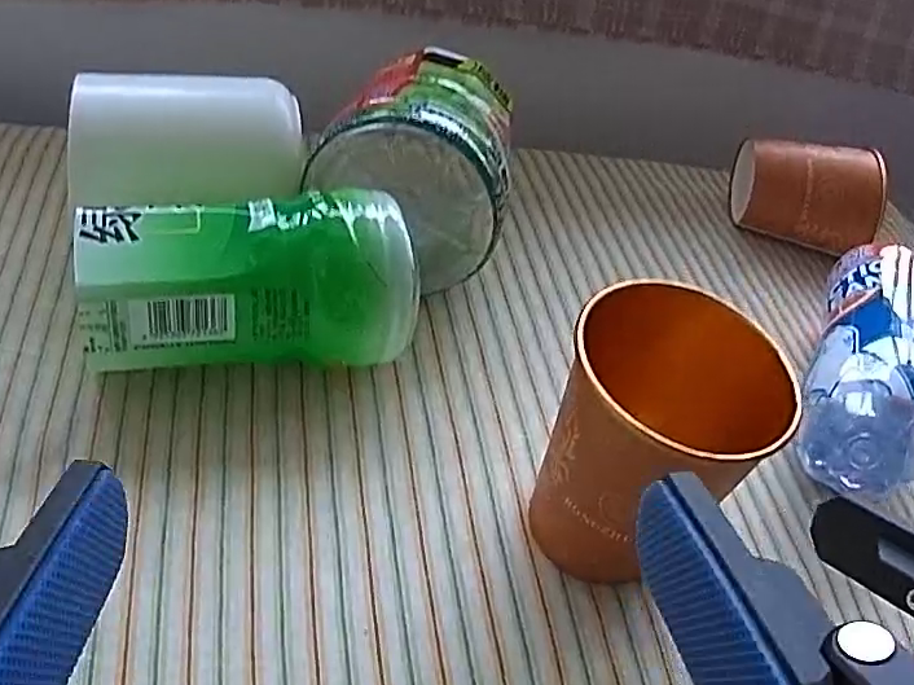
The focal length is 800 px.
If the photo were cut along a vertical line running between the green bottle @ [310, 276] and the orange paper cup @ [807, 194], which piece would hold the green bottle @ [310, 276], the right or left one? left
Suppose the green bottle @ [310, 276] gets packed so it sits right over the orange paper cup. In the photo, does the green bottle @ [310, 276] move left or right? right
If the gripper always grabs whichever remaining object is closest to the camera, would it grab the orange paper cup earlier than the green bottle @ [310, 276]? no
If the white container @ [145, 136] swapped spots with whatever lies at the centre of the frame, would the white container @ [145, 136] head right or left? right
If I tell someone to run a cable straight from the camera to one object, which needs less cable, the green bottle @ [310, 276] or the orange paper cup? the green bottle
